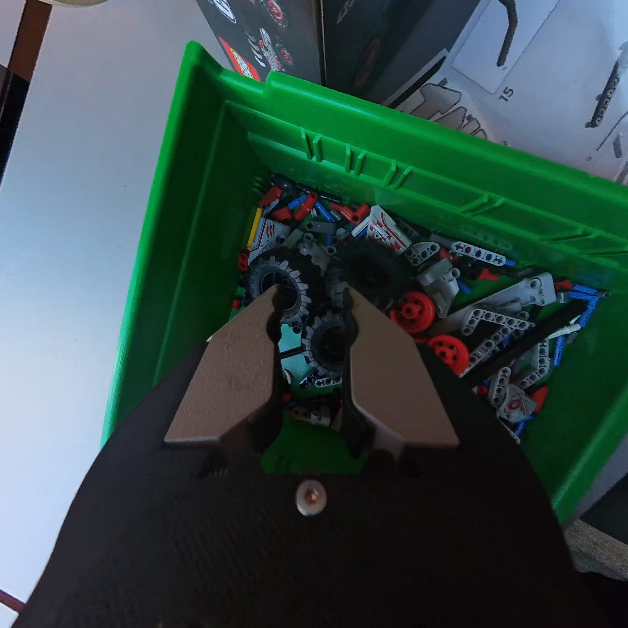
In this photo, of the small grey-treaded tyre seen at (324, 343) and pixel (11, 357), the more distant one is pixel (11, 357).
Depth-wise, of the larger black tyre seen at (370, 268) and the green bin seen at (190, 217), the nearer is the green bin.
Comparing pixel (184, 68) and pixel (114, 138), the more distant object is pixel (114, 138).
